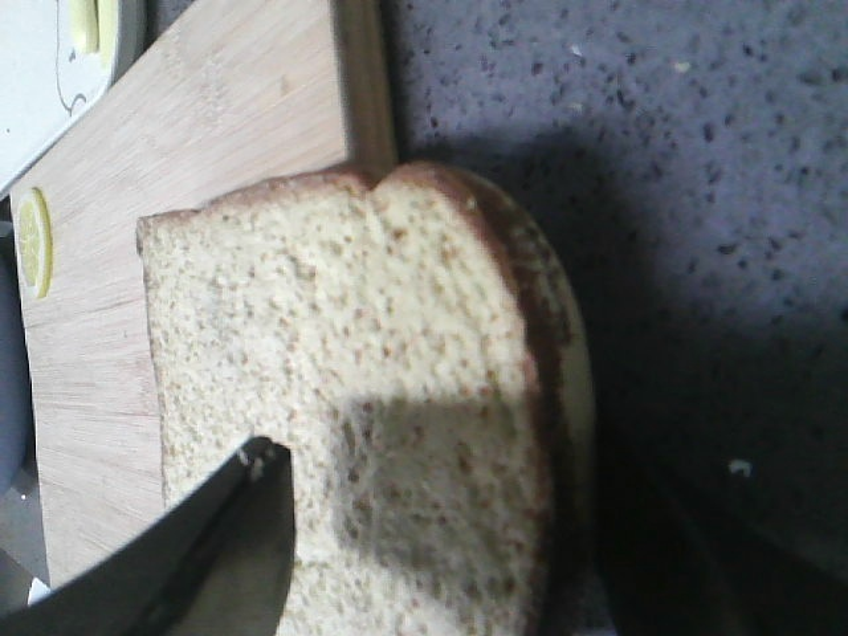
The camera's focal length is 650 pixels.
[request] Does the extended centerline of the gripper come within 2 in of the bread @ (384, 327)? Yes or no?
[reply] yes
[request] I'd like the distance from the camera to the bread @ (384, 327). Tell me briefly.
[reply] Roughly 5 in from the viewpoint.
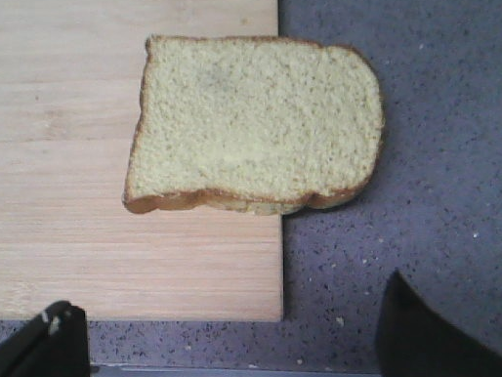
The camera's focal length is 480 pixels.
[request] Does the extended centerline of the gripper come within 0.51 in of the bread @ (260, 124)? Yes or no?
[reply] no
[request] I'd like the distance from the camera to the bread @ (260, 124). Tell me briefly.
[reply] Roughly 11 in from the viewpoint.
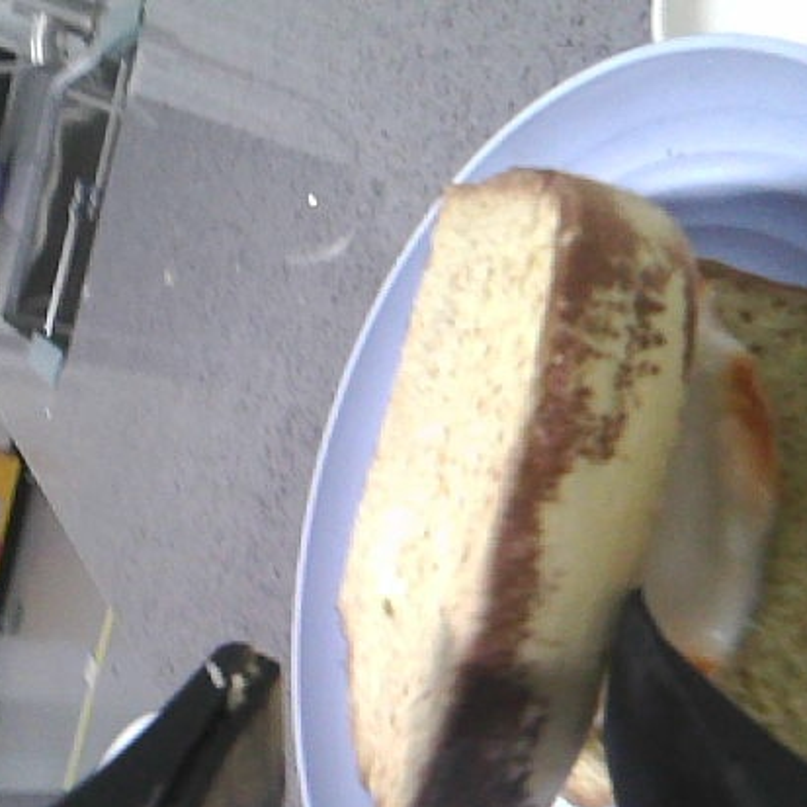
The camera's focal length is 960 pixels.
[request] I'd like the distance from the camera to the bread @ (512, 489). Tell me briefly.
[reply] Roughly 4 in from the viewpoint.
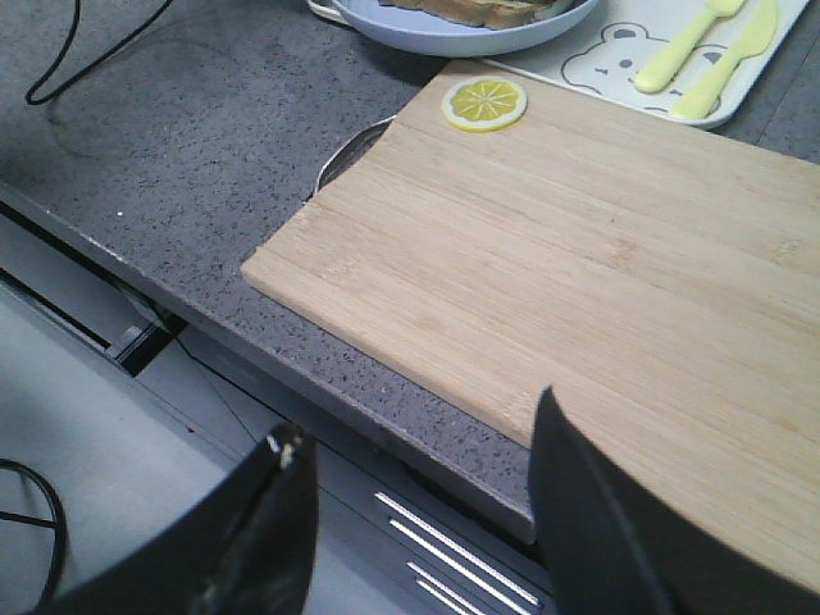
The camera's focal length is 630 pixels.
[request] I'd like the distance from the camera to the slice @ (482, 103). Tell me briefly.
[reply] Roughly 17 in from the viewpoint.
